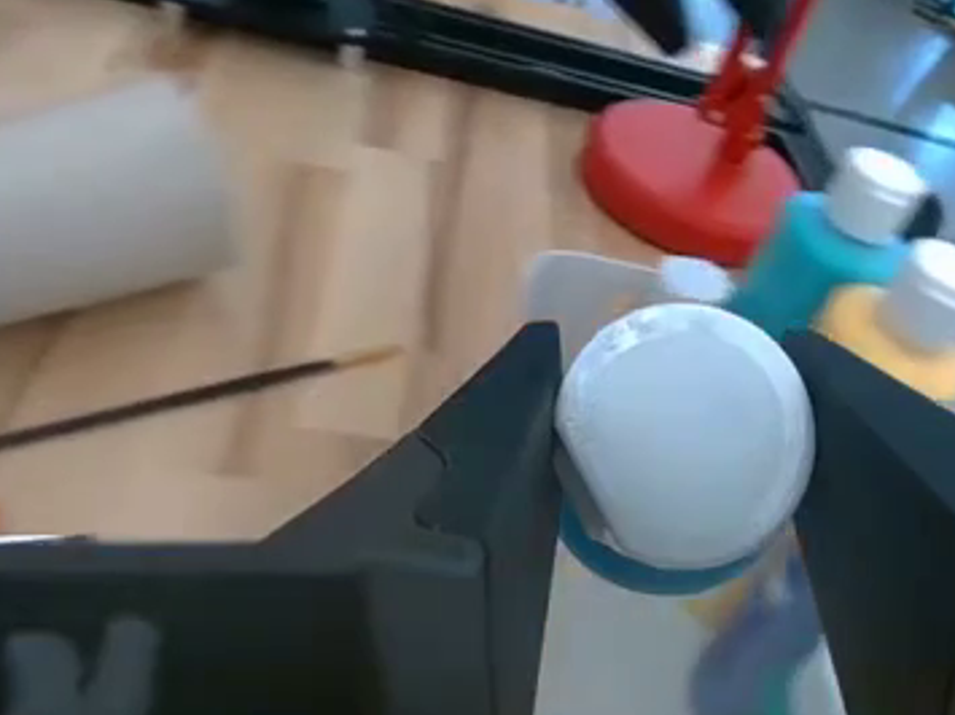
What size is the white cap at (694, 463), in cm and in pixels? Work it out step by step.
Physical span ≈ 2.7 cm
Edges: (657, 303), (718, 565)
Span in pixels = √((718 − 657)² + (565 − 303)²) = 269 px
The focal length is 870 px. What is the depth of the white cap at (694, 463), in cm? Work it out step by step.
Depth = focal length × physical span ÷ span in pixels = 870 × 2.7 ÷ 269 = 8.7 cm
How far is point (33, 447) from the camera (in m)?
0.29
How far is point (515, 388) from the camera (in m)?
0.09
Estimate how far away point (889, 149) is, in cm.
299.9
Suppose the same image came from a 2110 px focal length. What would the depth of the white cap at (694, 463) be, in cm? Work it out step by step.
Depth = focal length × physical span ÷ span in pixels = 2110 × 2.7 ÷ 269 = 21.2 cm
